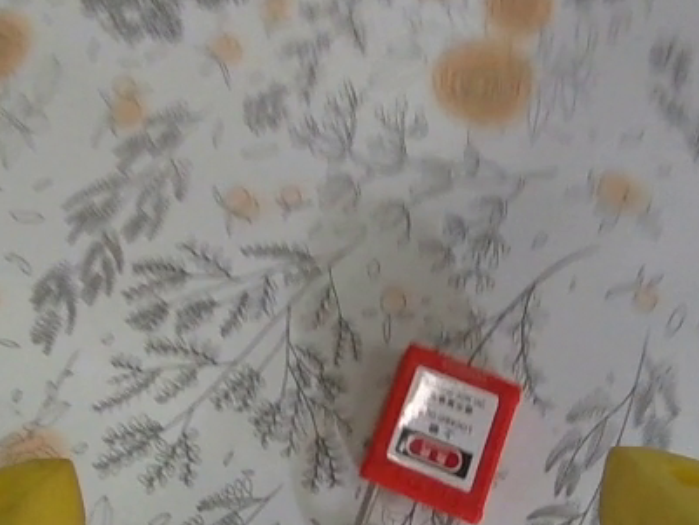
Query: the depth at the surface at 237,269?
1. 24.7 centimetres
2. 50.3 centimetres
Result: 1
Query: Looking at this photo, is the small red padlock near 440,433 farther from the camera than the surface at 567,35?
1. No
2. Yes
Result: 1
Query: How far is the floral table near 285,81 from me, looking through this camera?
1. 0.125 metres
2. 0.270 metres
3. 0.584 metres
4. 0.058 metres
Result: 2
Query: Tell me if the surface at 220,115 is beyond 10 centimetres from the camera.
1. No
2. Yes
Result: 2
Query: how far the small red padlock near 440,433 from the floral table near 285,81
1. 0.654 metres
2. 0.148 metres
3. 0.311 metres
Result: 2
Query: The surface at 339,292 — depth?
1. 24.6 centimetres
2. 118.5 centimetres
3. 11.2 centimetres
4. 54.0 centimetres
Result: 1
